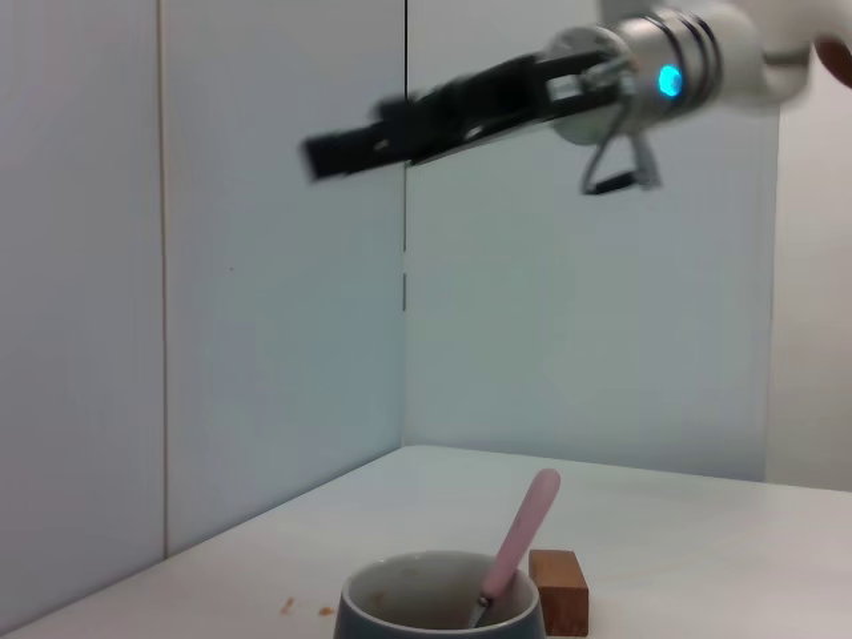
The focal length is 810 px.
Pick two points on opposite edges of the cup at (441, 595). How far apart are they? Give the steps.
True size ≈ 7.8 cm
Opposite edges: (342, 595), (538, 595)
Apparent size = 538 - 342 = 196 px
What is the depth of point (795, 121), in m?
1.891
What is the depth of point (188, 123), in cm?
61.2
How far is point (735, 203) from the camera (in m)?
0.843
